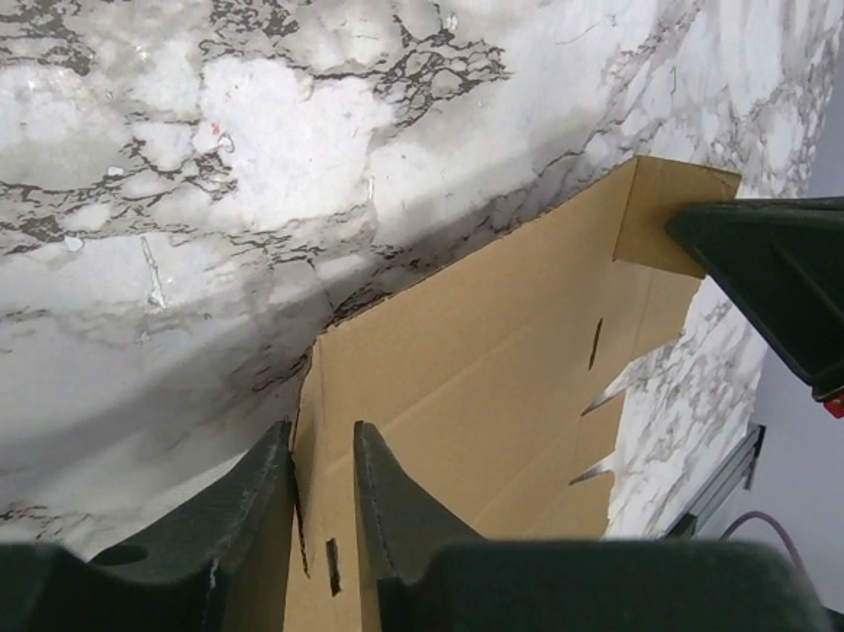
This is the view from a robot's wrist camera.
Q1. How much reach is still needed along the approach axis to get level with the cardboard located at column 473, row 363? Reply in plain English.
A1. Still 2.5 inches.

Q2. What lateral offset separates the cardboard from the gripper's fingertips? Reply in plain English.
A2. Something like 2.0 inches to the right.

